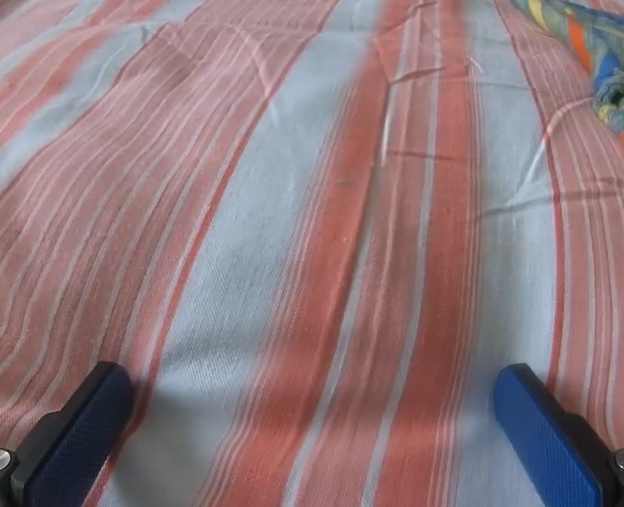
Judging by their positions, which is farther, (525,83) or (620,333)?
(525,83)

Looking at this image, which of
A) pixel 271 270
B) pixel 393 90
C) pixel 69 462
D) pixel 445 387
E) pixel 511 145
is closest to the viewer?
pixel 69 462

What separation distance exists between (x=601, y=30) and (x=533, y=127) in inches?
8.47

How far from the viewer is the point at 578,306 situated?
9.9 centimetres

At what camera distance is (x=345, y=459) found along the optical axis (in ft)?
0.268

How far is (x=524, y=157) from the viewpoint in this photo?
13.5 centimetres

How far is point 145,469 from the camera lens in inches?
3.14

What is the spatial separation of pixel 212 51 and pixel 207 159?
0.085 m

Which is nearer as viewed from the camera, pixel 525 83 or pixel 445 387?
pixel 445 387

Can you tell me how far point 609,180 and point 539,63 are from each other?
0.095 metres

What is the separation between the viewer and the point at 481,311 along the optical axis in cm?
10.0

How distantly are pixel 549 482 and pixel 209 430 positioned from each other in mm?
71

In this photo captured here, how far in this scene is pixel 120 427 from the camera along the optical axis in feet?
0.276

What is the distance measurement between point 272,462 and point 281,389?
0.017 meters

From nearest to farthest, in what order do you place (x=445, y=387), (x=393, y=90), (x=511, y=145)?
(x=445, y=387) → (x=511, y=145) → (x=393, y=90)

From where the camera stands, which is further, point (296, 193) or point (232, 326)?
point (296, 193)

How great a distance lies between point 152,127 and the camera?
0.150 metres

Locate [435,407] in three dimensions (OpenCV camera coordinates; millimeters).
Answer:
(27, 34, 87)

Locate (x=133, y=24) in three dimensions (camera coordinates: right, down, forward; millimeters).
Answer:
(-106, -136, 214)

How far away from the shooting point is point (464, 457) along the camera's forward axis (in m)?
0.080

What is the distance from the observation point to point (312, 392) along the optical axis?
0.091 metres

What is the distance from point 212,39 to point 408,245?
154 millimetres

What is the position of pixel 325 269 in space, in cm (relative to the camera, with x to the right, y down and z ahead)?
(0.3, 0.4, 11.0)
